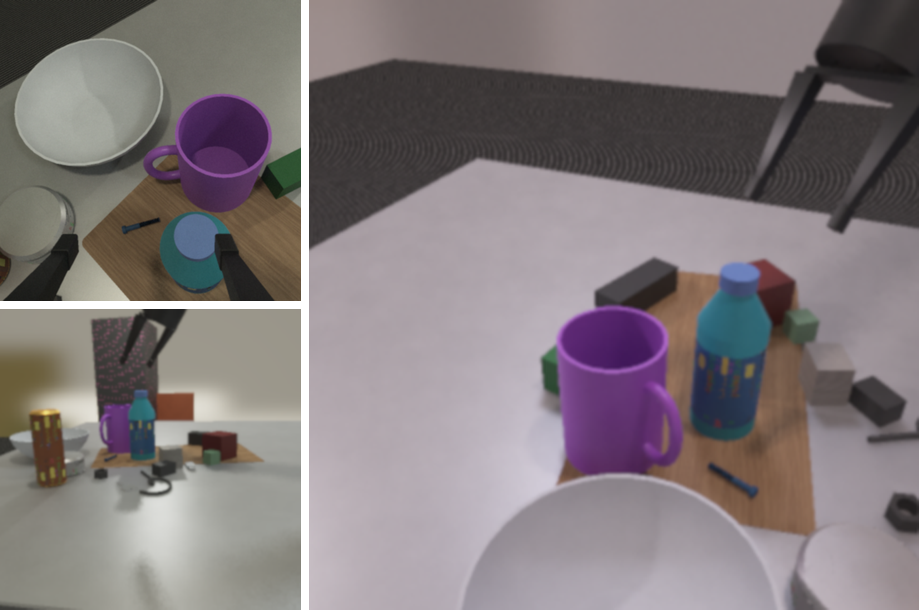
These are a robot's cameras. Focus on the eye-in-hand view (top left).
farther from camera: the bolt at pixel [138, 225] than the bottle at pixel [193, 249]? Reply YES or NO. YES.
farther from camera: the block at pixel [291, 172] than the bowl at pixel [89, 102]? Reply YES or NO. NO.
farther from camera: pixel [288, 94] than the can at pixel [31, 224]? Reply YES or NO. YES.
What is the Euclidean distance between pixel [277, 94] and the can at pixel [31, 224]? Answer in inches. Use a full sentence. The real-world distance between pixel [277, 94] and the can at pixel [31, 224] is approximately 13.6 inches.
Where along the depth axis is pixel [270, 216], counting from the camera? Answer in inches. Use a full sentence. Looking through the camera, pixel [270, 216] is about 14.7 inches away.
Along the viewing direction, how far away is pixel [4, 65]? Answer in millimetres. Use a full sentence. Seen from the camera, pixel [4, 65] lies at a depth of 1625 millimetres.
